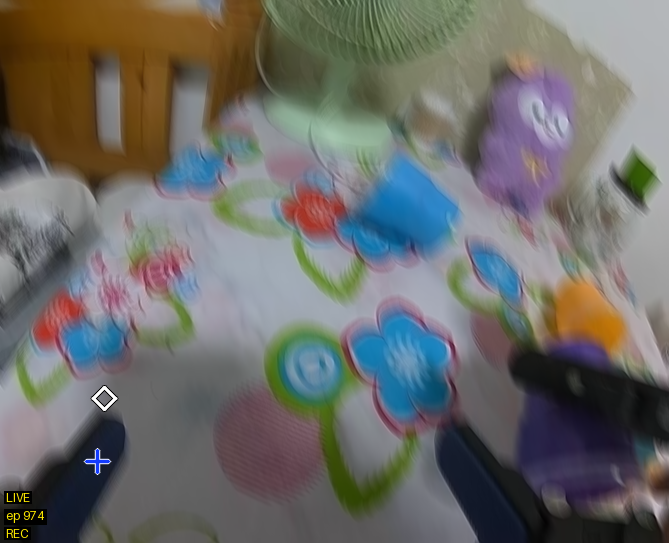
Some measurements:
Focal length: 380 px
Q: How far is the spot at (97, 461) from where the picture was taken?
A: approximately 76 mm
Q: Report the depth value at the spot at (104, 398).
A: approximately 155 mm
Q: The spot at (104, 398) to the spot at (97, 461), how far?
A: approximately 96 mm
